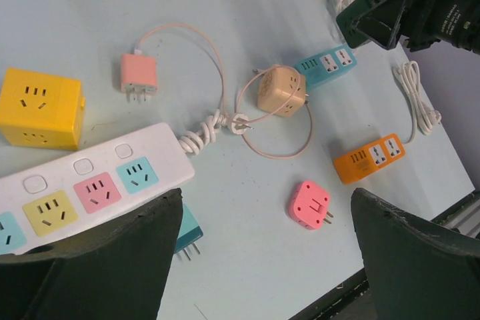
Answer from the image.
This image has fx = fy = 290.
**Question:** Suppose the teal power strip at (327, 66) stays put and the gripper edges right from the camera's view. Does the gap between them shrink?
**Answer:** yes

**Question:** A bar sliding in from the right side of the image would reach which one last, the beige cube socket or the white power strip at (50, 201)?
**Answer:** the white power strip

**Question:** Suppose a hand passes sideways just in front of the lens, blocking the white power strip at (50, 201) later than the beige cube socket. From which side, right or left, did it enter?
**Answer:** right

**Question:** Treating the picture as a map oriented with north at the top, which is further south: the teal power strip at (327, 66) or the white power strip at (50, 201)?
**Answer:** the white power strip

